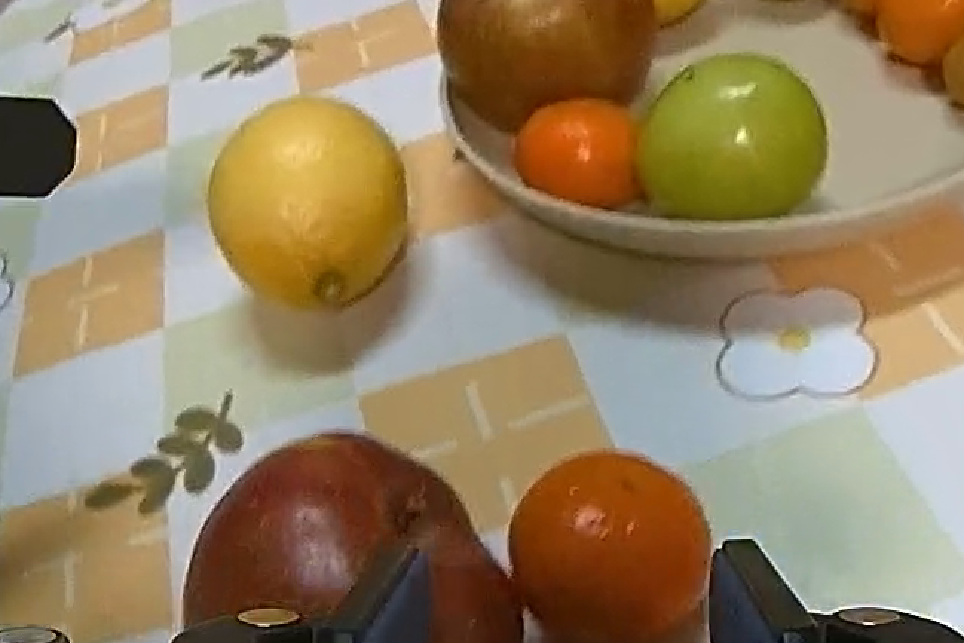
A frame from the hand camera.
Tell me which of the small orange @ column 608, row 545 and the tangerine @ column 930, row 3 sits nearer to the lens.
the small orange
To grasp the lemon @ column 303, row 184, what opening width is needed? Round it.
5 cm
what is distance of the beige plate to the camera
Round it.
31 cm
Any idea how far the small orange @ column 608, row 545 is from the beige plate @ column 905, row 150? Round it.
18 cm
